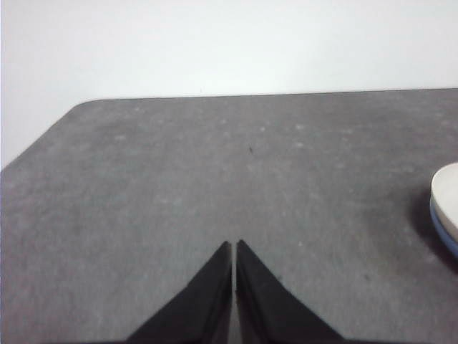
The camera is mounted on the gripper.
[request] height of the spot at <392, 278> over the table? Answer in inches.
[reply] Approximately 0.0 in
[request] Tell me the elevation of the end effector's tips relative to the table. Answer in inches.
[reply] Approximately 5.0 in
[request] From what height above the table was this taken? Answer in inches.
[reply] Approximately 8.5 in
